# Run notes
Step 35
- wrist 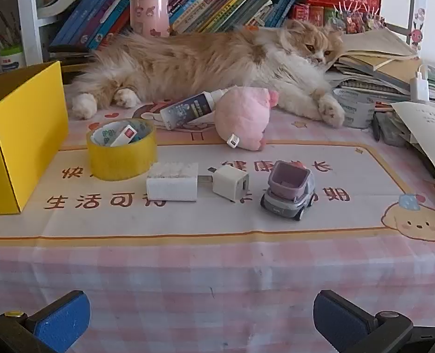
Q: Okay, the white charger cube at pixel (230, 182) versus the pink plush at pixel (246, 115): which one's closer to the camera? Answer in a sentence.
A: Measured from the camera, the closer of the white charger cube at pixel (230, 182) and the pink plush at pixel (246, 115) is the white charger cube.
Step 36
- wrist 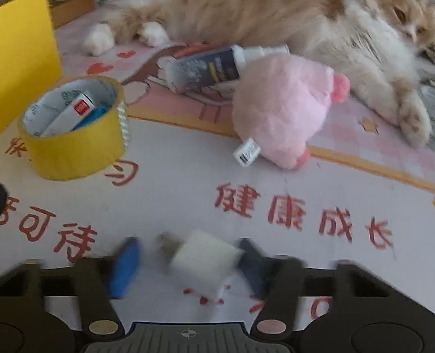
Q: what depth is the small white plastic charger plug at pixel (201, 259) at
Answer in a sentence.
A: From the lens, the small white plastic charger plug at pixel (201, 259) is about 12.2 centimeters away.
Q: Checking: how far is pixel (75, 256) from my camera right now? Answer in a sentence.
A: From the lens, pixel (75, 256) is about 15.3 centimeters away.
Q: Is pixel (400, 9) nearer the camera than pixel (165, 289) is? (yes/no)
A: no
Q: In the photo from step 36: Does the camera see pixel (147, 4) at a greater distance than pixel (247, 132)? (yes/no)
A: yes
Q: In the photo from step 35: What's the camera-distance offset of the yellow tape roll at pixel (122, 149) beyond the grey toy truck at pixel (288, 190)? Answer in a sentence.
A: The yellow tape roll at pixel (122, 149) is more remote from the camera than the grey toy truck at pixel (288, 190) by 5.7 centimeters.
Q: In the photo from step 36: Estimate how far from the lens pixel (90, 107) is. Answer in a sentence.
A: The camera depth at pixel (90, 107) is 19.2 centimeters.
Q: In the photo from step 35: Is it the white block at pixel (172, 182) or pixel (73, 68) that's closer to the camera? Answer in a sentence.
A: In the comparison between the white block at pixel (172, 182) and pixel (73, 68), the closer to the camera is the white block at pixel (172, 182).
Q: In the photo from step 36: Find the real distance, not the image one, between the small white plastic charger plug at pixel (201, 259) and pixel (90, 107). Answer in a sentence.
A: Pixel (90, 107) lies at a distance from the small white plastic charger plug at pixel (201, 259) of about 14.2 centimeters.
